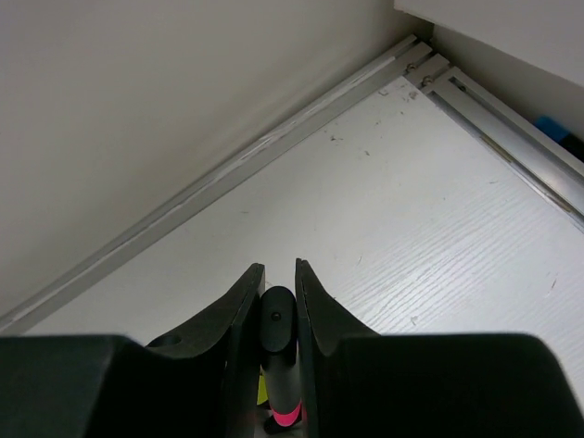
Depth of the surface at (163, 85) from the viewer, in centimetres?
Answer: 33.9 cm
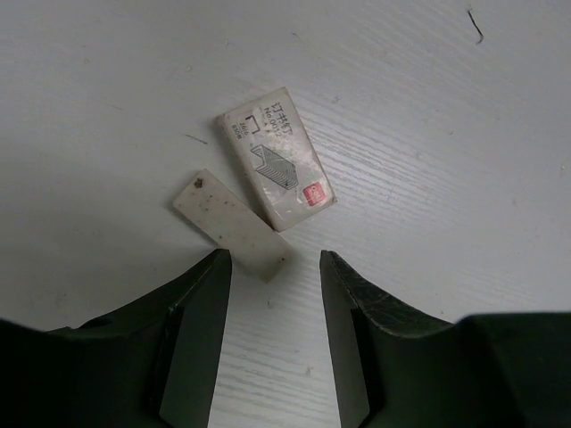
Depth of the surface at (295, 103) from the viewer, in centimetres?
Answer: 16.2 cm
